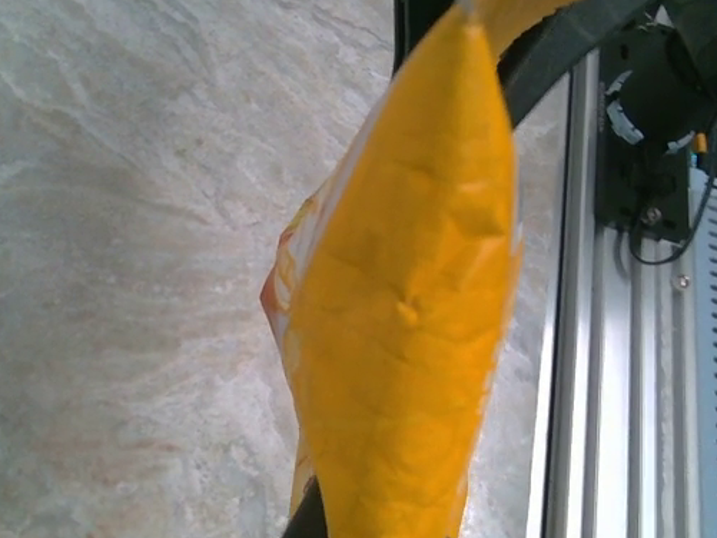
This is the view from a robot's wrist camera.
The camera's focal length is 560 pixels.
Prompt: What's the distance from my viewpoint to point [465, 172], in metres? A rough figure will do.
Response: ~0.07 m

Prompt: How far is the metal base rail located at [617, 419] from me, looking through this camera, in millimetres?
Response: ~346 mm

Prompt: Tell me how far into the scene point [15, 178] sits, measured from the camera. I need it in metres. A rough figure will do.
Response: ~0.32 m

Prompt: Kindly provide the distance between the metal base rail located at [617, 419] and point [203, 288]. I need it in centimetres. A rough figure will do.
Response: ~27 cm

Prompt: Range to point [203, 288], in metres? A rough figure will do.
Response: ~0.32 m

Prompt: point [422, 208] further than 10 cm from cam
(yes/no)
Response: no

